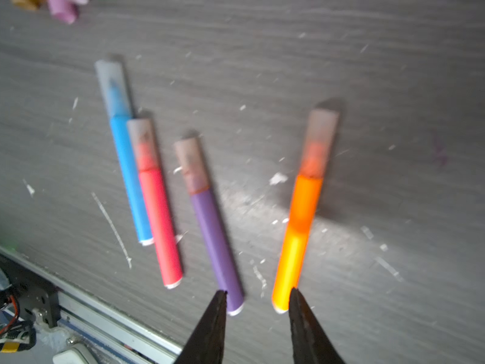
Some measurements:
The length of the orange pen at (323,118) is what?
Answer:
0.133 m.
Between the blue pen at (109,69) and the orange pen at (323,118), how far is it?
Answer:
0.151 m.
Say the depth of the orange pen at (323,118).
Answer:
0.114 m.
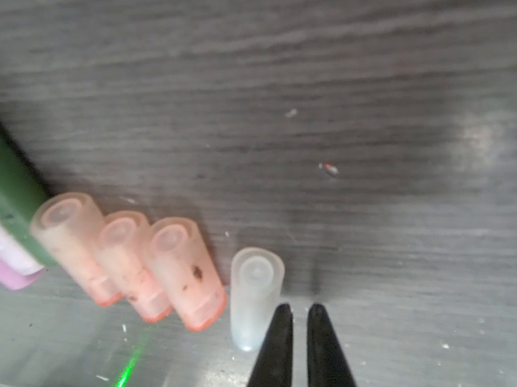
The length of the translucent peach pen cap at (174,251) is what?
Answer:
0.037 m.
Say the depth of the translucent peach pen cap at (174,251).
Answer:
0.078 m.
